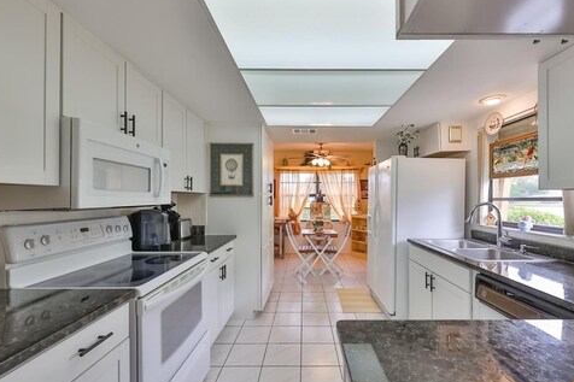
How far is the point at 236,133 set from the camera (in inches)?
120

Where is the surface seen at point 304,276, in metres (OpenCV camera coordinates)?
(0.29, 1.27, 4.34)

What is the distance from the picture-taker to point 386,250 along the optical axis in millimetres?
2859

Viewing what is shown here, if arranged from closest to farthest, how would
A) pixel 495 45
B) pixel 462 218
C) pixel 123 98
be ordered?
pixel 495 45 < pixel 123 98 < pixel 462 218

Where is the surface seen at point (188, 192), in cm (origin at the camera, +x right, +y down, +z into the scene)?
(-89, 0, 280)

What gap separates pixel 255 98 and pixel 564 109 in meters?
1.97

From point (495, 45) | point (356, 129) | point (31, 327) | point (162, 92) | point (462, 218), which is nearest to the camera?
point (31, 327)

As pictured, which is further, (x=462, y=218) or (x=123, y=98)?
(x=462, y=218)

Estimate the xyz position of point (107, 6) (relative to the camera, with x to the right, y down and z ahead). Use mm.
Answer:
(-724, -761, 1244)

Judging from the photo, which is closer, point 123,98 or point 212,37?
point 212,37

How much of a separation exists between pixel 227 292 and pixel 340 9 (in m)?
2.37

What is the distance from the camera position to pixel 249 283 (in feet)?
9.92

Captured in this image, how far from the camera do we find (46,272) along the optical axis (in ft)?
4.81

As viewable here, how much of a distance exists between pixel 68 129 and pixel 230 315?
212 cm

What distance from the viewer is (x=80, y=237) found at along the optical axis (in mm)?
1663

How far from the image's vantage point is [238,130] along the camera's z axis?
3040 millimetres

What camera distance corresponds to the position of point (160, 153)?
188cm

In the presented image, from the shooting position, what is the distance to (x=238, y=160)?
3033mm

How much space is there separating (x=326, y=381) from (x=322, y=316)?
1.03 m

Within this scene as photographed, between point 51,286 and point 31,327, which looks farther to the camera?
point 51,286

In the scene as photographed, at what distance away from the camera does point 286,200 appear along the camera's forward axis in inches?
237

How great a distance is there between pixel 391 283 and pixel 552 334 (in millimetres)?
2041

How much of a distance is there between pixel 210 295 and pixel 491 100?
8.67 ft
